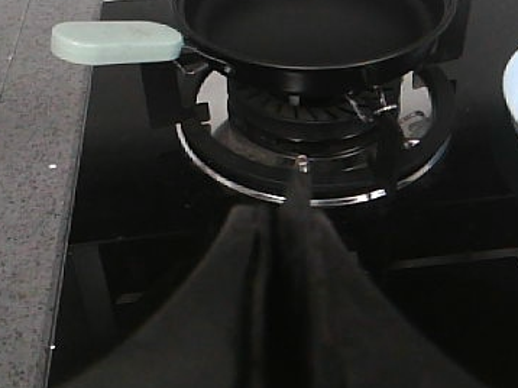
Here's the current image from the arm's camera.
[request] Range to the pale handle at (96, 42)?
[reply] It's roughly 31.7 centimetres from the lens.
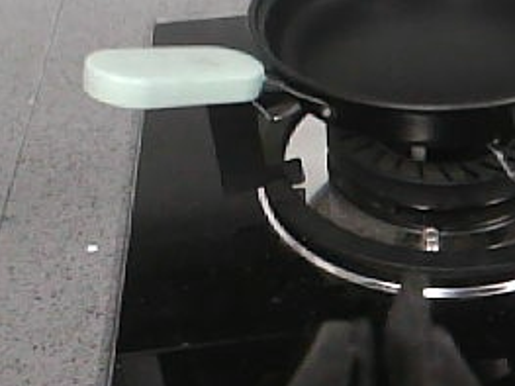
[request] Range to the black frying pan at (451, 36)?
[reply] It's roughly 44.4 centimetres from the lens.
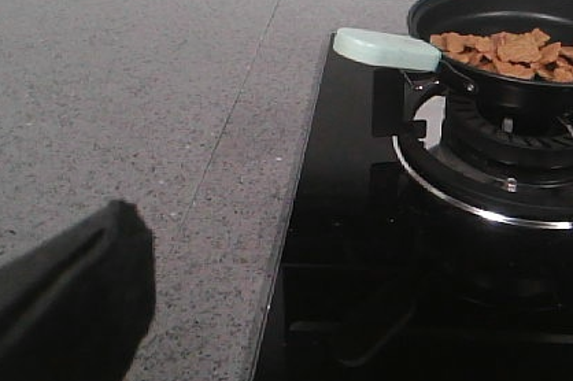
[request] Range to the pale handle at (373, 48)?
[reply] It's roughly 32.8 centimetres from the lens.
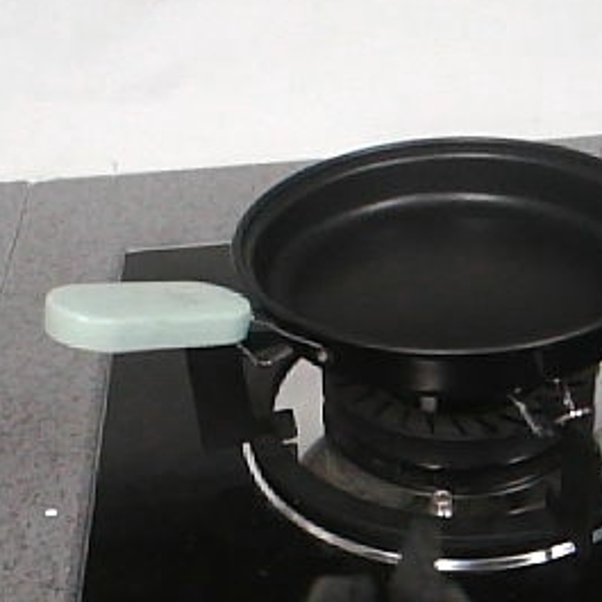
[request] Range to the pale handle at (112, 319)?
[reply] It's roughly 31.4 centimetres from the lens.
